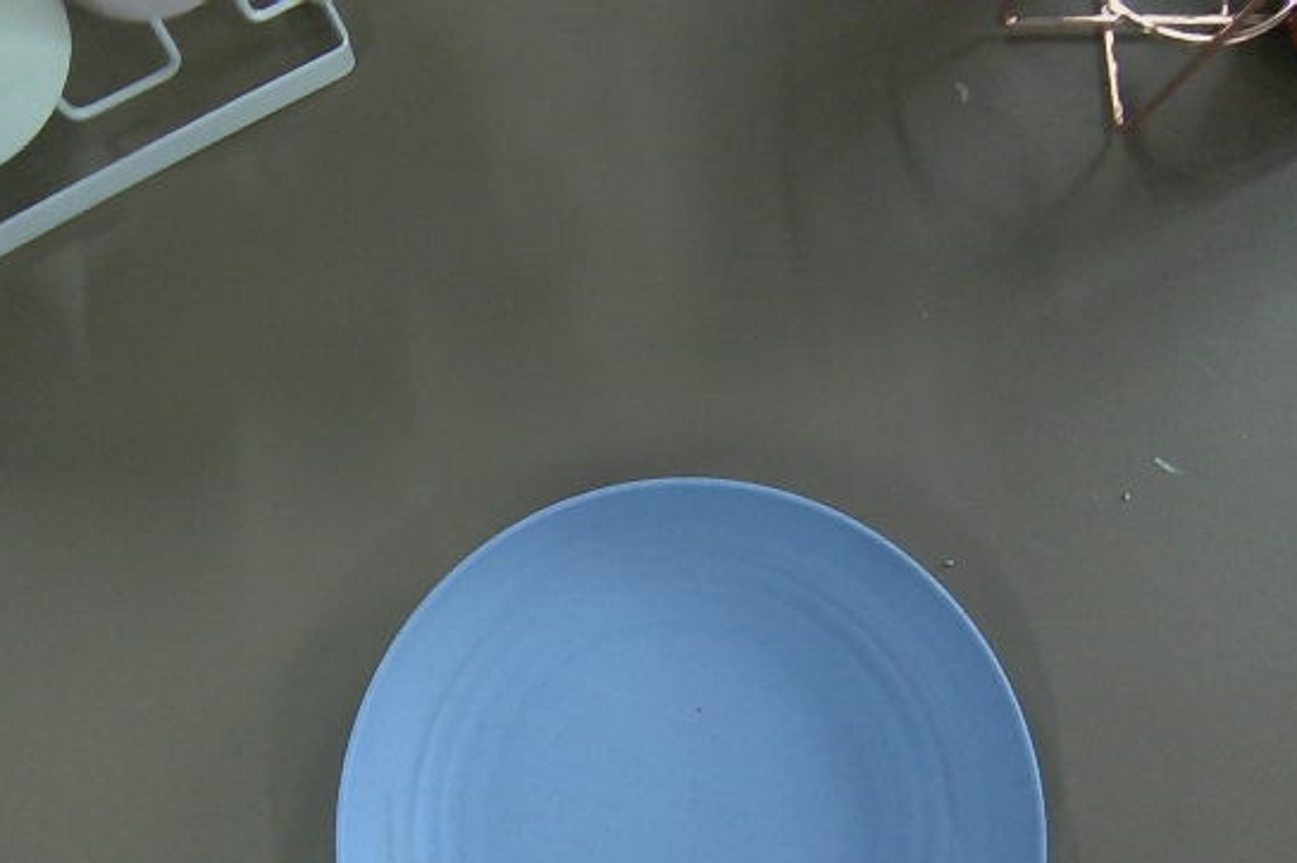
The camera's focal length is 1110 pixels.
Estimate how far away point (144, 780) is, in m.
0.38
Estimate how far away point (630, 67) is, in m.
0.41
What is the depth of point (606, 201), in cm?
40.4
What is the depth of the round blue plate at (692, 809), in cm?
35.9
